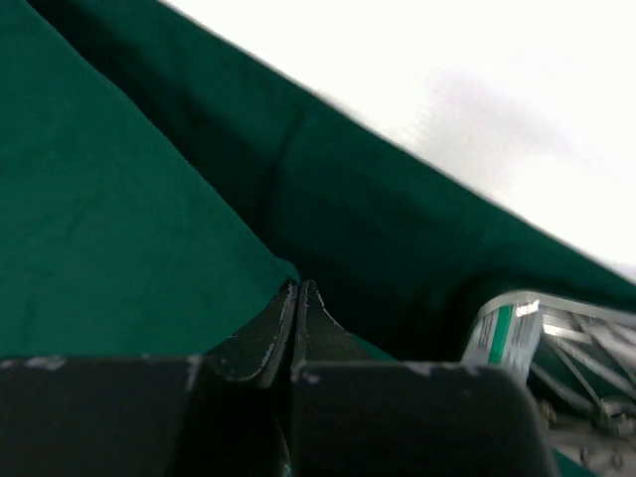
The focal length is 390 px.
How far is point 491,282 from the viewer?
0.870 feet

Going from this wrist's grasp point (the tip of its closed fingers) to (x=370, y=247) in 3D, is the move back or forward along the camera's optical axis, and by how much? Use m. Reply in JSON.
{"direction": "forward", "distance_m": 0.111}

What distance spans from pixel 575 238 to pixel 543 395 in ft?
0.407

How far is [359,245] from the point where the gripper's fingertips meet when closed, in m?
0.117

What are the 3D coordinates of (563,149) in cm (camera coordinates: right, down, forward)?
(15.1, -5.7, 23.6)

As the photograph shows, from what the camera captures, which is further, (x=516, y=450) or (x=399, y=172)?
(x=399, y=172)

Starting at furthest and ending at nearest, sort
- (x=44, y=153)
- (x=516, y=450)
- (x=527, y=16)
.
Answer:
(x=44, y=153)
(x=527, y=16)
(x=516, y=450)

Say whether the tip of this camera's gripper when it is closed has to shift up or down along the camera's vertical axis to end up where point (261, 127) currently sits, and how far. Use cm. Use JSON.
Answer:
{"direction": "up", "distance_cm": 8.8}

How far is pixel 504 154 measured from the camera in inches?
9.37

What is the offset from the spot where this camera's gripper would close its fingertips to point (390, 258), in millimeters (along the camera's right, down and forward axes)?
(55, -6, 113)

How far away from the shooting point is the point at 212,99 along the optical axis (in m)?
0.235

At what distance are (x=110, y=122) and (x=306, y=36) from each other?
12.8cm

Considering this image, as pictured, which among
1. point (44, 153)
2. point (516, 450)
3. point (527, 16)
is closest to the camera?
point (516, 450)

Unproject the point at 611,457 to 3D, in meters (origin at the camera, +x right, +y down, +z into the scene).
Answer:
(0.235, 0.170, 0.307)

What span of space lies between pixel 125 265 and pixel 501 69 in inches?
10.72

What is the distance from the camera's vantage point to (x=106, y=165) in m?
0.248

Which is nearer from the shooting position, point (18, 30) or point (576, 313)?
point (18, 30)

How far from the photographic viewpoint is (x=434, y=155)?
9.46 inches

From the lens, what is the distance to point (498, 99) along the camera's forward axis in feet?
0.750

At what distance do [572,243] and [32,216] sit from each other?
363 mm

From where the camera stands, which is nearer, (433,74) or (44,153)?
(433,74)

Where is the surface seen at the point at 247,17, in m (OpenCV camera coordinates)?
(-0.039, -0.128, 0.220)

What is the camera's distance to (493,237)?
255 millimetres

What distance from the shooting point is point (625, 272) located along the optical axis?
0.259m

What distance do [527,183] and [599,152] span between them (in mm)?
45

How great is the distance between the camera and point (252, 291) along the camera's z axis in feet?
0.883
